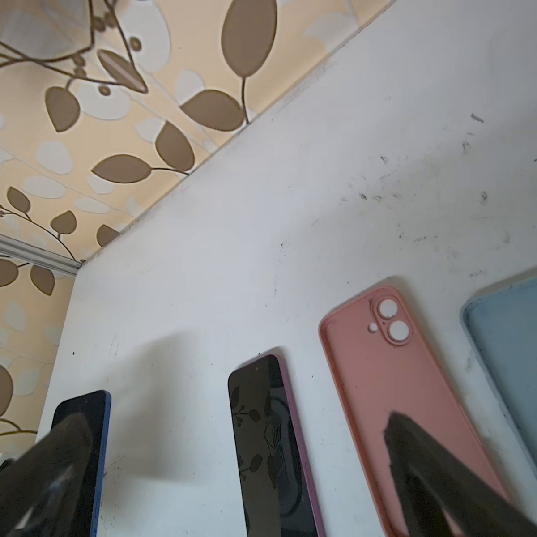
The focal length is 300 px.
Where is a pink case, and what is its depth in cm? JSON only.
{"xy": [388, 375], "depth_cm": 22.1}
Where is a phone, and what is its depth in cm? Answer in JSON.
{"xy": [278, 489], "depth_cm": 24.8}
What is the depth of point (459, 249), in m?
0.218
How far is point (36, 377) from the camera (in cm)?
76.5
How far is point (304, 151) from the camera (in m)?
0.366
